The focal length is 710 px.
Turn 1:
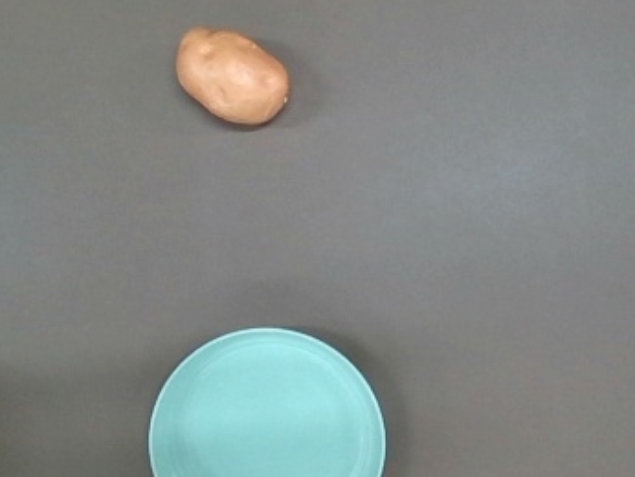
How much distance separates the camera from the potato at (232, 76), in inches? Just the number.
22.4
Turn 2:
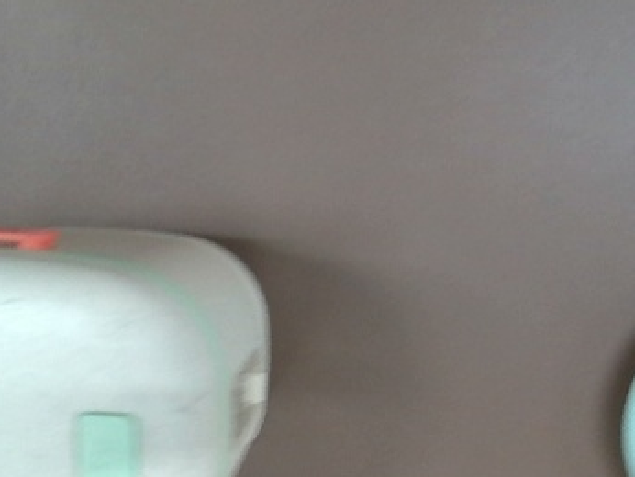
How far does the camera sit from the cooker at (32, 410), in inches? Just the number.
12.3
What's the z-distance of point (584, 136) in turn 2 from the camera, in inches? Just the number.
17.3
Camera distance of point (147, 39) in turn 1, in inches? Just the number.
24.9
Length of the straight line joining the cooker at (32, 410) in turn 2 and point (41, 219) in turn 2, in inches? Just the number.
8.5
